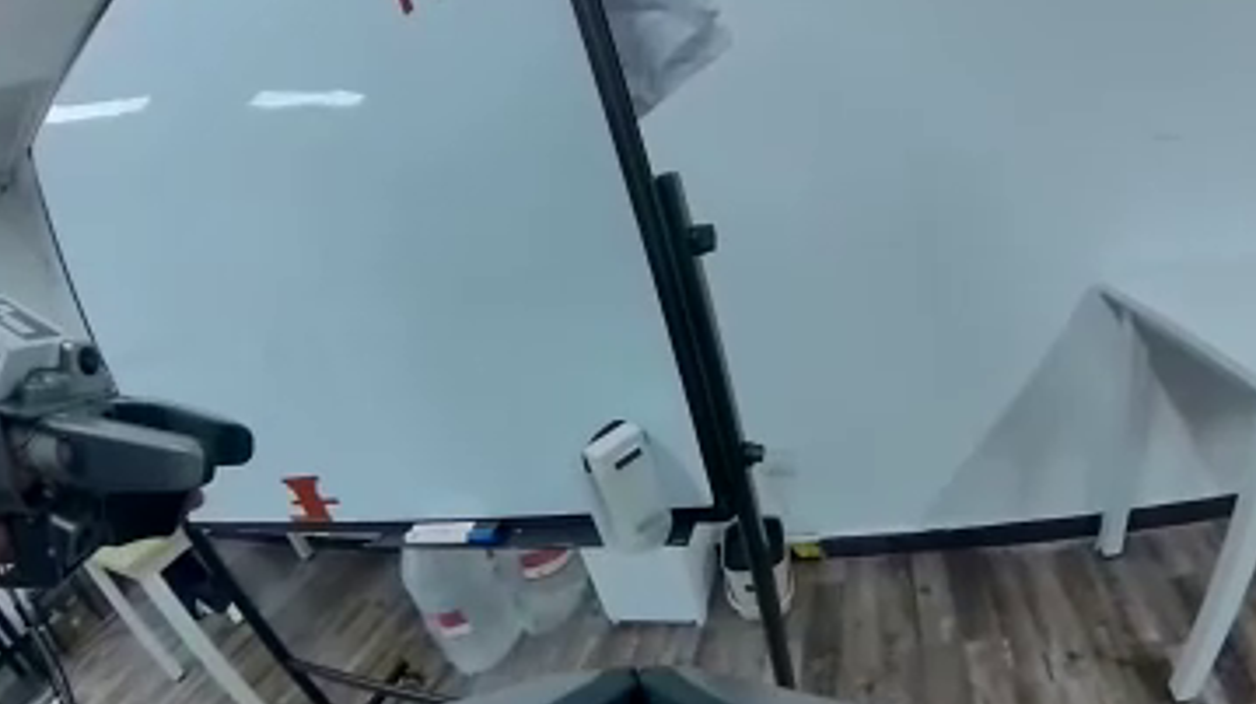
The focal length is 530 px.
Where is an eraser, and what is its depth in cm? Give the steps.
Position in the image: (624, 471)
Opposite edges: (605, 430), (644, 547)
Apparent size = √((644 - 605)² + (547 - 430)²) = 123 px
True size ≈ 12.0 cm
Distance = focal length · true size / apparent size = 530 · 12.0 / 123 = 51.7 cm
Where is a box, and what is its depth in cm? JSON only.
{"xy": [652, 579], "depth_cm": 147.1}
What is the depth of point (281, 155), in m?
0.496
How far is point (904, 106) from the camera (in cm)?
100.3
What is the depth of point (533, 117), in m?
0.406
